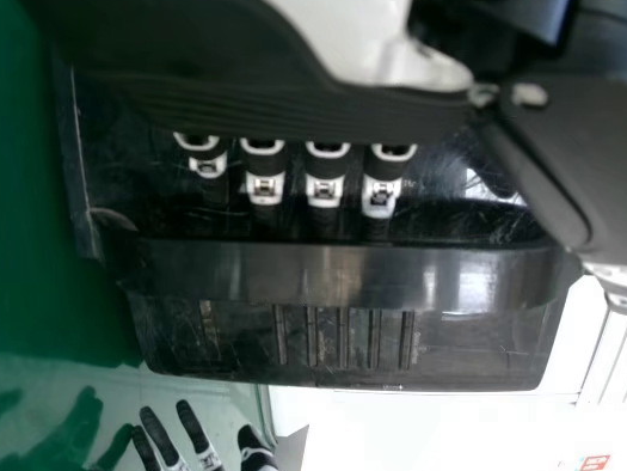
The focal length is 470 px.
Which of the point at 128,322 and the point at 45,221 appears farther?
the point at 128,322

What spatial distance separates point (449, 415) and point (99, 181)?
2.043 ft

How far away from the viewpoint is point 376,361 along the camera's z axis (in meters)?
0.265

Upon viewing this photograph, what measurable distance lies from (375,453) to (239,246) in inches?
24.69

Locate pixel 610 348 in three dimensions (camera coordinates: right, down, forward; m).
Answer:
(0.429, 0.162, 0.579)

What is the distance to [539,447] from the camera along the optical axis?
0.678 meters

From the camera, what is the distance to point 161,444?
0.266 meters

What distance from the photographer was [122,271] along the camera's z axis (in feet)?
0.695

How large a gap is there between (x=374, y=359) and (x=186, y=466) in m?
0.137

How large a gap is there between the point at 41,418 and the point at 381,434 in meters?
0.590

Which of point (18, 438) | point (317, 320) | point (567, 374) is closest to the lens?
point (18, 438)

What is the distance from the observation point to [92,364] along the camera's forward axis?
0.245 m

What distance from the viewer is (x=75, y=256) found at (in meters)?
0.229

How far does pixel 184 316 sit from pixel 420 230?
14.6cm

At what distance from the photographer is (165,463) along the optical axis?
26.7 centimetres

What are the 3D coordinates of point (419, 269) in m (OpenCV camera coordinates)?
(0.046, 0.015, 0.199)

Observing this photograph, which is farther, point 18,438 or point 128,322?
point 128,322

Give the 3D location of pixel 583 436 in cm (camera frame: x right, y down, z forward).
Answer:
(45.7, 33.8, 66.5)

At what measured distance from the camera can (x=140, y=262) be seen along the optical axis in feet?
0.685

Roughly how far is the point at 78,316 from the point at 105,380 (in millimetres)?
52

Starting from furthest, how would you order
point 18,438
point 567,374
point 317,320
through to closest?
point 567,374 > point 317,320 > point 18,438

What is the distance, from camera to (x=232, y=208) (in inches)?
8.34

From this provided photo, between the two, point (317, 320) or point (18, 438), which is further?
point (317, 320)
